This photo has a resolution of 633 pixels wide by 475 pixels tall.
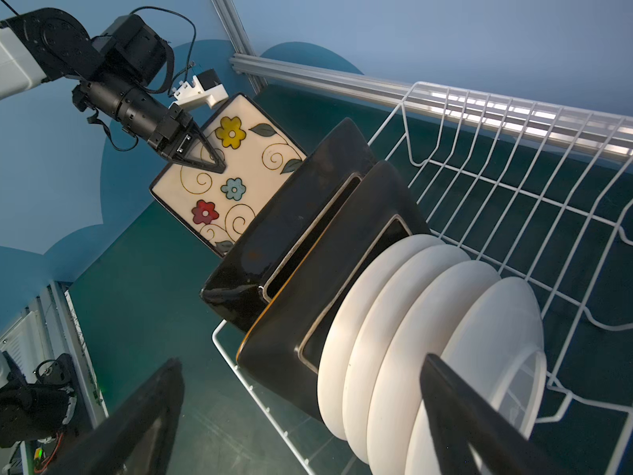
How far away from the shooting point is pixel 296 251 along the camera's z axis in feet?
0.790

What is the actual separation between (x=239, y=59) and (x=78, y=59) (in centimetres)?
47.0

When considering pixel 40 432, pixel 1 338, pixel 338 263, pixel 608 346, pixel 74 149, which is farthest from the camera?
pixel 1 338

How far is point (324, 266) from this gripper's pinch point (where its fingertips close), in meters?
0.117

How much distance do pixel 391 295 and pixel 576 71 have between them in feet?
1.217

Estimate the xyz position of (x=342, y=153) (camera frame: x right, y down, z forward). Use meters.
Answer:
(0.023, -0.075, 0.252)

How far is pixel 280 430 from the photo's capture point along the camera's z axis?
0.251 meters

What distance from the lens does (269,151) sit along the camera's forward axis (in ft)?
1.349

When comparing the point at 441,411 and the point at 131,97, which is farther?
the point at 131,97

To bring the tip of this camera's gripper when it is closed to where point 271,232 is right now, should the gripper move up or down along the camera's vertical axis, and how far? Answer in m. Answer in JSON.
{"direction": "up", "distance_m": 0.050}

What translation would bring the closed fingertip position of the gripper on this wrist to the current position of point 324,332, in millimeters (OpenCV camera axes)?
(13, 24, 118)

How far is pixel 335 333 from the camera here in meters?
0.210

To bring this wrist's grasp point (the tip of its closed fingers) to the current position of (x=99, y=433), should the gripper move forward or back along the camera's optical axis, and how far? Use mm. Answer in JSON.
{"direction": "back", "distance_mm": 33}

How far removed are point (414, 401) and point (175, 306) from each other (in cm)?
44.4

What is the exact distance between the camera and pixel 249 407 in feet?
1.225

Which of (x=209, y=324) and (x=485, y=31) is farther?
(x=209, y=324)

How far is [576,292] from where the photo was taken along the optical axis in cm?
33.6

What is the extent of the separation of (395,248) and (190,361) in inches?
14.94

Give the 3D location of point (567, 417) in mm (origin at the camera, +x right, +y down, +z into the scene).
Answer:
(246, 165, 296)

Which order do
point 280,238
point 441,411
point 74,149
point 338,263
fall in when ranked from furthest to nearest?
1. point 74,149
2. point 280,238
3. point 338,263
4. point 441,411

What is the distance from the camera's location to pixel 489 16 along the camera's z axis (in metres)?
0.348

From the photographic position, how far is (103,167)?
580 mm

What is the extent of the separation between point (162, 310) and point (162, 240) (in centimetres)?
16.0

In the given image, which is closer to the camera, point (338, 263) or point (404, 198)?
point (338, 263)

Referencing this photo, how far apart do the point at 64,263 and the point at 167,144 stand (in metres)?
0.514

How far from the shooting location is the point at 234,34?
0.651m

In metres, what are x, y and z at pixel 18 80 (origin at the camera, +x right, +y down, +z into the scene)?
(-0.325, -0.159, 0.253)
